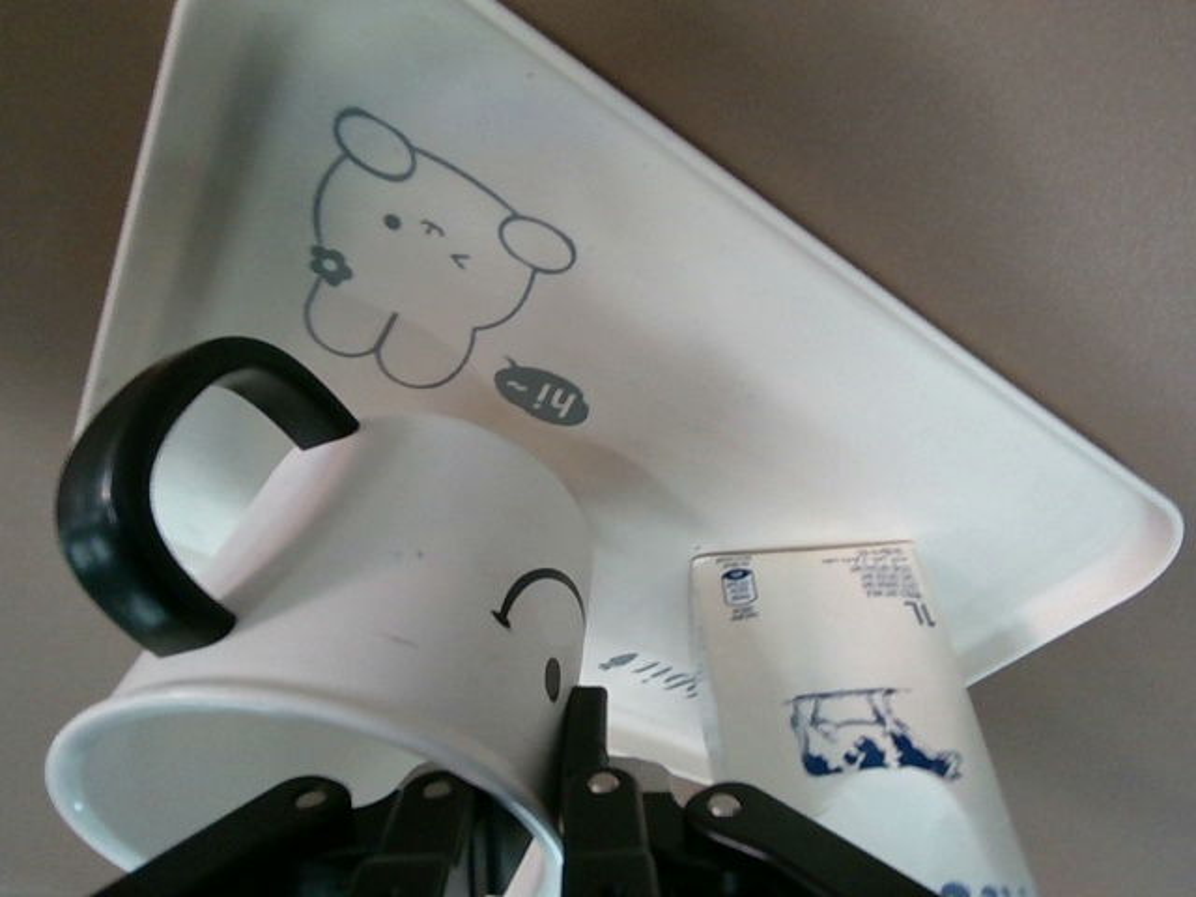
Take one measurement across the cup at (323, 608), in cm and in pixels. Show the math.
True size ≈ 9.4 cm
Endpoints: (93, 599), (584, 620)
Size in the image = sqrt((584 - 93)^2 + (620 - 599)^2) = 491 px
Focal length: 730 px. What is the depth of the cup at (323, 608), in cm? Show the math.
Depth = focal length * true size / size in the image = 730 * 9.4 / 491 = 14.0 cm
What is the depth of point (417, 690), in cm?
12.0
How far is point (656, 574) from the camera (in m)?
0.251
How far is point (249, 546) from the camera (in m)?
0.142
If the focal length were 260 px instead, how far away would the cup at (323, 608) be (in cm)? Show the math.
Depth = focal length * true size / size in the image = 260 * 9.4 / 491 = 5.0 cm
